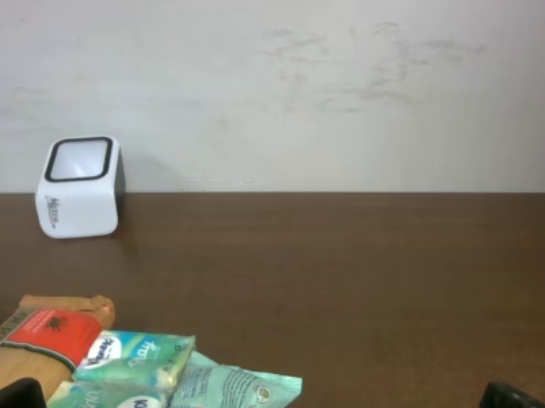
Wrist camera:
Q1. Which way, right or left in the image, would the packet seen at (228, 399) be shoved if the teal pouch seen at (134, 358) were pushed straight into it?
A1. right

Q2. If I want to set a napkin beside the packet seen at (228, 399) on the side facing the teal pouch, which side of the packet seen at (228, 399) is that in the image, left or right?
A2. left

